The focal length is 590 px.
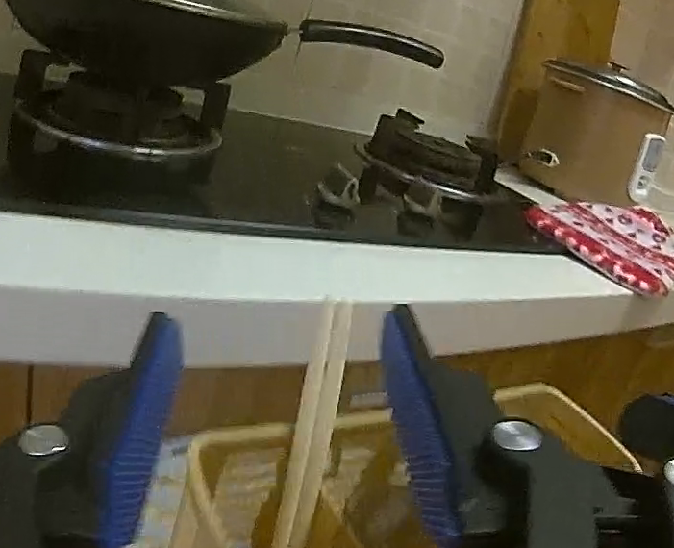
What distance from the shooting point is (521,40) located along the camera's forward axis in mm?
1090

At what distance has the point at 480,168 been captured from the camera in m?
0.733

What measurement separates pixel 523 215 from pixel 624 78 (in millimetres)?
404

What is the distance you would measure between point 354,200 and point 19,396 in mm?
322

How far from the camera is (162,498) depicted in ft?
1.046

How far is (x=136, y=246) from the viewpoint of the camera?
0.356 m

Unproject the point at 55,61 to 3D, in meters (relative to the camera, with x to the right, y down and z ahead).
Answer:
(-0.279, -0.205, 0.508)

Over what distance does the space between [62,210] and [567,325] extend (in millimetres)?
451

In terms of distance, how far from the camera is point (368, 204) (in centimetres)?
56.1

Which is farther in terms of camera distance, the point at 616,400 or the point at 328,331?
the point at 616,400

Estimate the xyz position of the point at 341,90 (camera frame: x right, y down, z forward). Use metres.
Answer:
(0.011, -0.312, 0.977)

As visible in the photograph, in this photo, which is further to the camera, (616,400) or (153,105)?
(616,400)

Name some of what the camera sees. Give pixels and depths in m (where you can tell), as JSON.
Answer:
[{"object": "lidded wok", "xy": [140, 16], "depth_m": 0.416}, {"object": "red patterned cloth", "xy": [611, 237]}, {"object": "cutting board", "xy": [563, 26], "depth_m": 1.121}, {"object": "black gas hob", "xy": [246, 170], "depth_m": 0.558}, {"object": "rice cooker", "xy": [597, 132], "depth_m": 0.922}]

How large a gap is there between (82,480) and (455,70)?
43.77 inches

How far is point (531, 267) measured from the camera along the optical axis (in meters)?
0.562

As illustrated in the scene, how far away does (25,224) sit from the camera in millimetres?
328

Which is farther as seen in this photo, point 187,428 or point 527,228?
point 527,228

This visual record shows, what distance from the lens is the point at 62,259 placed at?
311 mm
